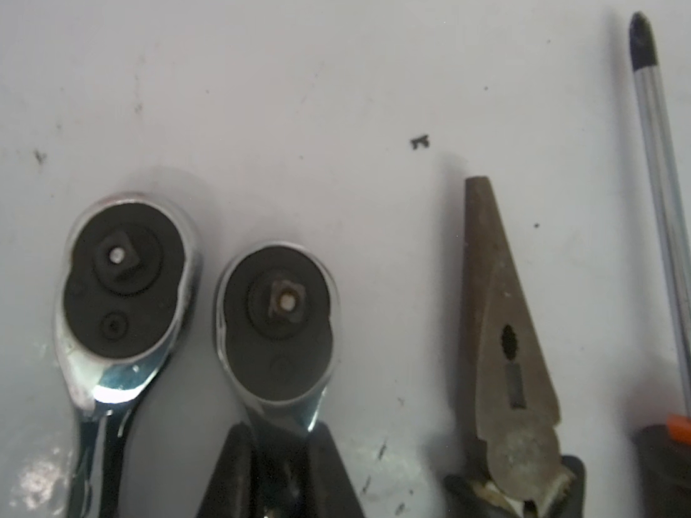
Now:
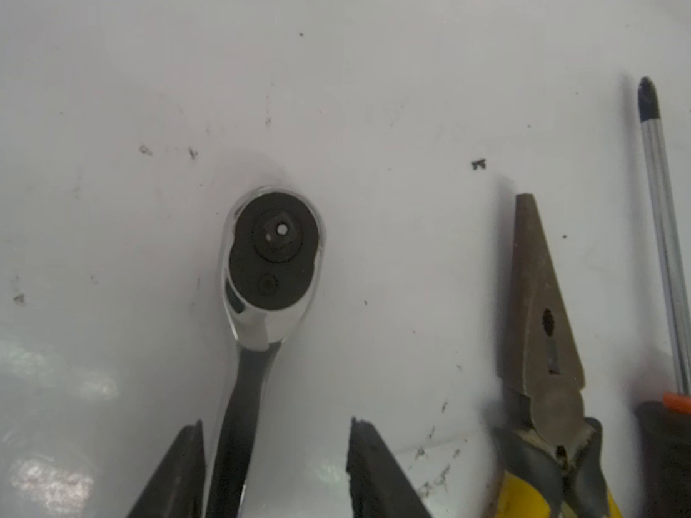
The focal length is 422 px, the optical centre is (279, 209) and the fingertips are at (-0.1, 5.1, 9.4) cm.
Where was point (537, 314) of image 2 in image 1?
[494, 333]
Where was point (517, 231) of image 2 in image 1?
[468, 225]
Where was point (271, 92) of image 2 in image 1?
[141, 69]
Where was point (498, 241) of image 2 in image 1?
[446, 239]
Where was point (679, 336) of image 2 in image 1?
[688, 345]
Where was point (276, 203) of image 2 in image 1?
[125, 216]
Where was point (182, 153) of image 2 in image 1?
[25, 158]
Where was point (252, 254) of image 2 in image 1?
[94, 286]
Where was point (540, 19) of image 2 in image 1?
out of view
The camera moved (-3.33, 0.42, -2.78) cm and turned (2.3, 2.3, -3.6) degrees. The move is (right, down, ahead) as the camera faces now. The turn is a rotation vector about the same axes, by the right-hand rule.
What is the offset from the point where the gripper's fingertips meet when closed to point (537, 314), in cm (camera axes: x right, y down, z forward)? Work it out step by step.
Same point in image 1: (494, 333)
Lens distortion: small
Corrected for the turn = (494, 333) rotated by (-2.3, -2.3, 3.6) degrees = (467, 362)
Shift in x = 467 − 537 = -70 px
Pixels from centre = 467 − 279 = 188 px
Depth = (focal length × move right − pixels from centre × move ahead) ÷ shift = (422 × (-3.33) − 188 × (-2.78)) ÷ (-70) = (-1405.26 − (-522.64)) ÷ (-70) = -882.62 ÷ (-70) = 12.6 cm
Right of the camera ≈ 7.7 cm
Down from the camera ≈ 3.0 cm
Offset = (right, down, depth) − fingertips = (7.7, 3.0, 12.6) − (-0.1, 5.1, 9.4) = (7.8, -2.1, 3.2) cm
Would the fingertips close on that exact spot? no
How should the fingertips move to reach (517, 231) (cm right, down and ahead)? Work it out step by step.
Same point in image 1: (468, 225)
Lens distortion: small
Corrected for the turn = (468, 225) rotated by (-2.3, -2.3, 3.6) degrees = (447, 253)
Shift in x = 447 − 517 = -70 px
Pixels from centre = 447 − 279 = 168 px
Depth = (focal length × move right − pixels from centre × move ahead) ÷ shift = (422 × (-3.33) − 168 × (-2.78)) ÷ (-70) = (-1405.26 − (-467.04)) ÷ (-70) = -938.22 ÷ (-70) = 13.4 cm
Right of the camera = (x − centre x) × depth ÷ focal length = (517 − 279) × 13.4 ÷ 422 = 7.6 cm
Down from the camera = (y − centre y) × depth ÷ focal length = (231 − 209) × 13.4 ÷ 422 = 0.7 cm
Offset = (right, down, depth) − fingertips = (7.6, 0.7, 13.4) − (-0.1, 5.1, 9.4) = (7.7, -4.4, 4.0) cm
Would the fingertips close on that exact spot? no
